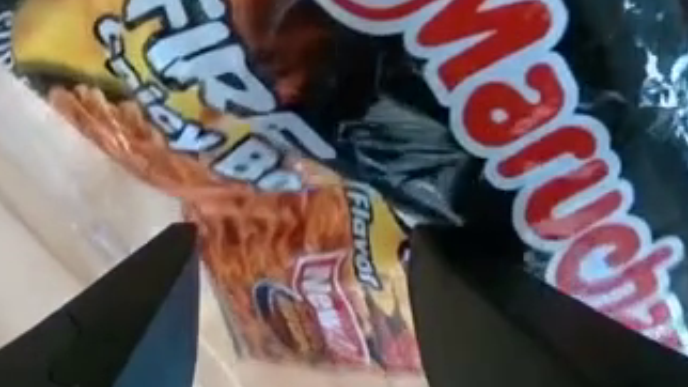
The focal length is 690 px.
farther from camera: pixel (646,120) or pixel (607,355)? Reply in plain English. Between pixel (646,120) and pixel (607,355), the greater distance from the camera belongs to pixel (646,120).
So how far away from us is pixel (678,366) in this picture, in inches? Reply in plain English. The image puts pixel (678,366) at a depth of 2.7 in.
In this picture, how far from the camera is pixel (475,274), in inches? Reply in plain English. Pixel (475,274) has a depth from the camera of 3.5 in.
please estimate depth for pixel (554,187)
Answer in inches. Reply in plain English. Along the camera's viewing axis, pixel (554,187) is 3.8 in out.
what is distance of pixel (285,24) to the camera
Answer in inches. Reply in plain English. Relative to the camera, pixel (285,24) sits at a depth of 3.4 in.
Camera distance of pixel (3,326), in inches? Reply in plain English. Seen from the camera, pixel (3,326) lies at a depth of 8.1 in.
